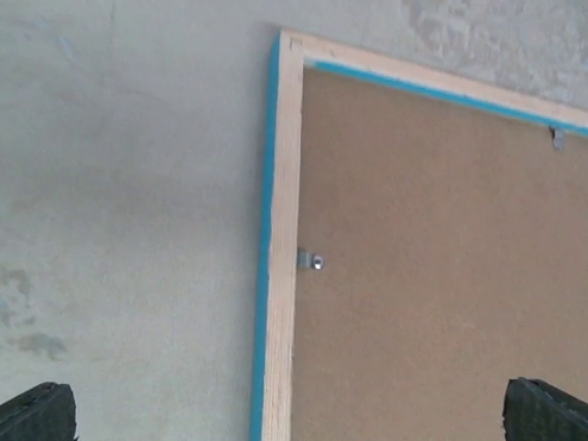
**Work out how far the point at 63,216 is from the camera's viewpoint. Give it in centimetres.**
21.5 centimeters from the camera.

**Depth order question: does the point at 159,65 come after the point at 542,39 going away from the camera? (Y/N)**
N

**please estimate depth for the point at 415,48
Give it in centimetres.**
I'd estimate 31.8 centimeters.

**which is nearer, the point at 469,340 or the point at 487,30**
The point at 469,340 is nearer the lens.

**Compute the norm of the vector from the point at 63,216 to the point at 481,178. Give it in centimetres.**
I'd say 24.2 centimeters.

**How far does the camera sit from the point at 481,178 (centimetres)?**
The camera is 29.6 centimeters from the point at 481,178.

**How far do you reckon the point at 487,30 is from the point at 415,48 (centimetres)?**
Just about 7.1 centimeters.

